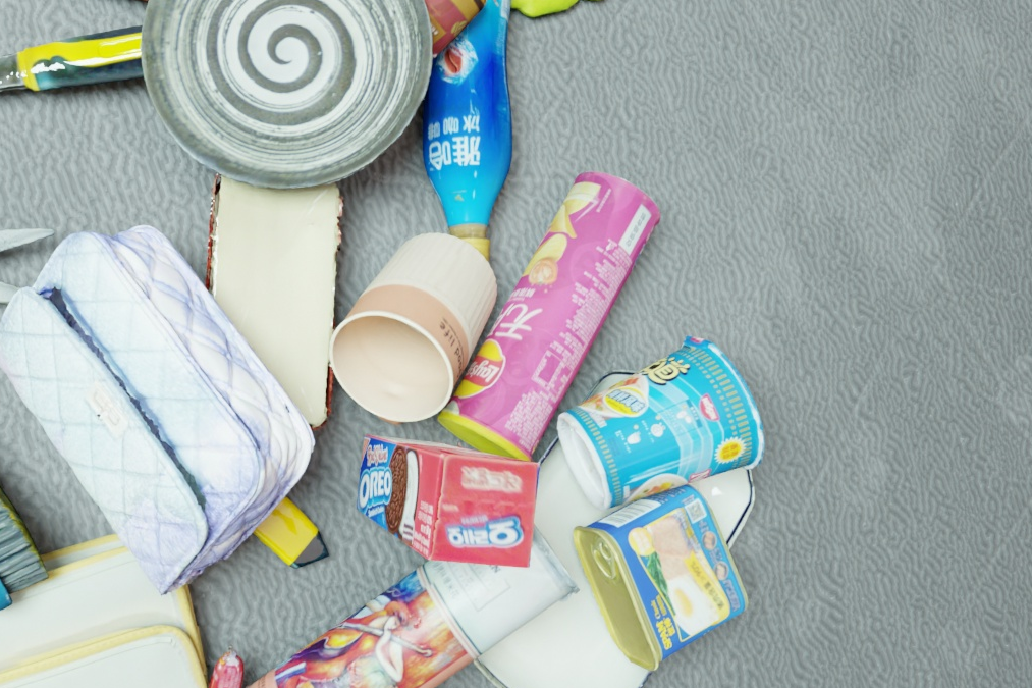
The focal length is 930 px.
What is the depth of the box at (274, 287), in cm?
61.2
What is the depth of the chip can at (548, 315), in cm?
66.7
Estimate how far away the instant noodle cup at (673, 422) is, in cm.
63.3
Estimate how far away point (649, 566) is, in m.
0.61
